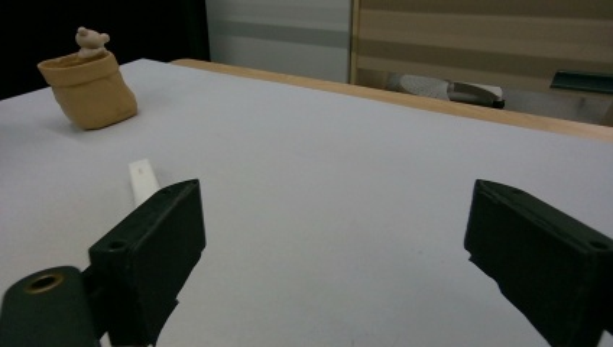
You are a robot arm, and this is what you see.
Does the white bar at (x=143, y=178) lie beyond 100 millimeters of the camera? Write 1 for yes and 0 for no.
1
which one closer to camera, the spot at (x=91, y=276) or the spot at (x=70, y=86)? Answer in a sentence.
Of the spot at (x=91, y=276) and the spot at (x=70, y=86), the one in front from the camera's view is the spot at (x=91, y=276).
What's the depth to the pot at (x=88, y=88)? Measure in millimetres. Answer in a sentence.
The z-distance from the camera to the pot at (x=88, y=88) is 356 millimeters.
